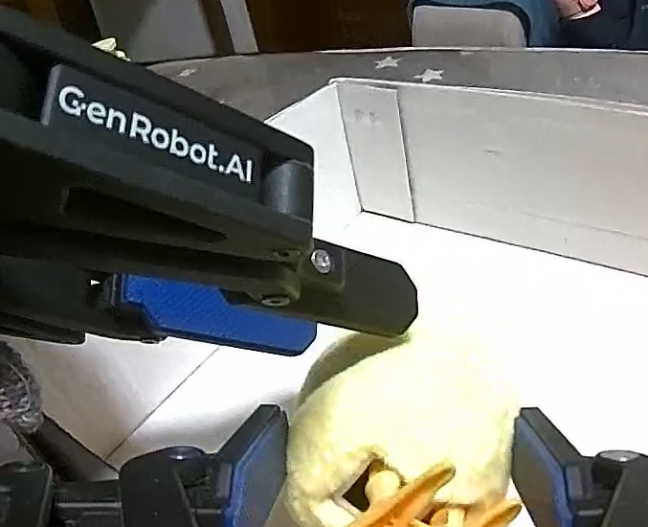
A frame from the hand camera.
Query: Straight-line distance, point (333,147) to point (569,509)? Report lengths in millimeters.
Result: 228
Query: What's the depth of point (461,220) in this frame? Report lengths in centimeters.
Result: 29.5
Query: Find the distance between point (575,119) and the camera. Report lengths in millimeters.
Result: 236
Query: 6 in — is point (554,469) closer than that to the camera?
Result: yes
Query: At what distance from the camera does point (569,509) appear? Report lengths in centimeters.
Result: 9.3
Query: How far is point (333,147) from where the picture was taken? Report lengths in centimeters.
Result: 30.3
